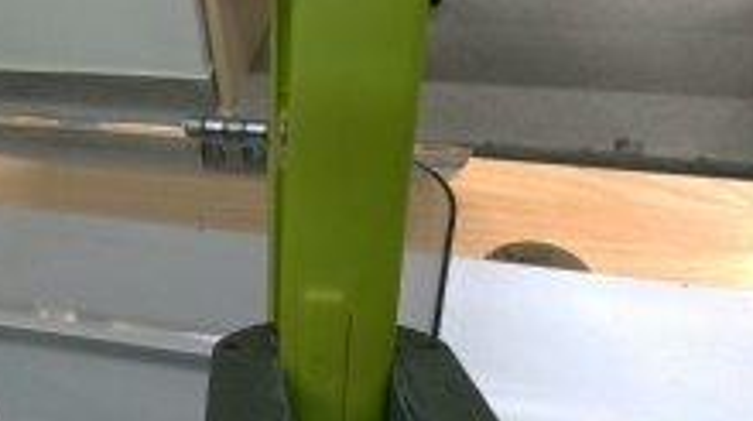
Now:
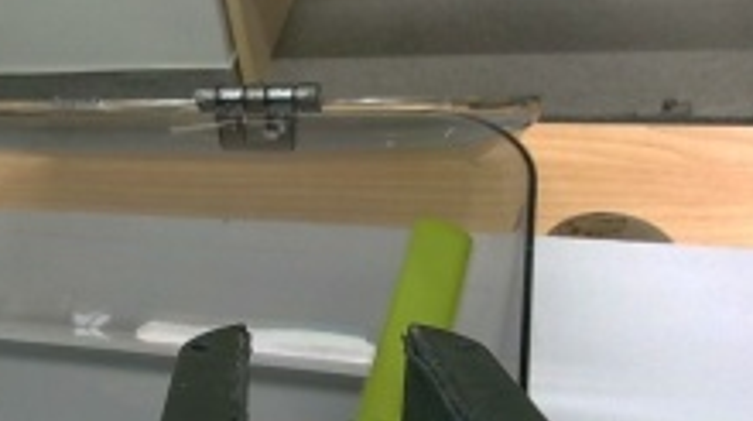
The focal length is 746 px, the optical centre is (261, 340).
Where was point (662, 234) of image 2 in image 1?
[582, 264]
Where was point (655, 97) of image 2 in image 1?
[609, 135]
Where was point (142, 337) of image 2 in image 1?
[119, 328]
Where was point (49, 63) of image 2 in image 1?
[28, 62]
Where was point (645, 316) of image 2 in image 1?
[557, 333]
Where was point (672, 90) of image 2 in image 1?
[625, 130]
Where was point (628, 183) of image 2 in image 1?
[556, 217]
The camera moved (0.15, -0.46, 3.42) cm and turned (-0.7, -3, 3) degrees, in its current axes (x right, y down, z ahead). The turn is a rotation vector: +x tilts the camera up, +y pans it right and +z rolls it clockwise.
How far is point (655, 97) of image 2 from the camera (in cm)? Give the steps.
Match in image 1: (609, 135)
Lens distortion: small
With the camera's turn undone = (609, 135) rotated by (0.7, 3, -3) degrees = (647, 100)
Parallax in x = 647 − 655 = -8 px, too small to triangulate
Depth by eye ≈ 128.1 cm
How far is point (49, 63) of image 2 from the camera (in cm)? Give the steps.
Match in image 1: (28, 62)
Lens distortion: small
With the camera's turn undone = (28, 62) rotated by (0.7, 3, -3) degrees = (55, 67)
Parallax in x = 55 − 49 = 6 px, too small to triangulate
Depth by eye ≈ 150.8 cm
